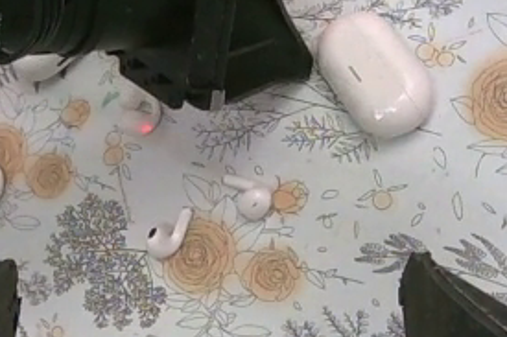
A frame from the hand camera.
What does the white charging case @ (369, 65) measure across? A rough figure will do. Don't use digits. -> Four centimetres
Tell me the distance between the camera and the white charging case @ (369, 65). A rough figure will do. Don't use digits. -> Thirty-five centimetres
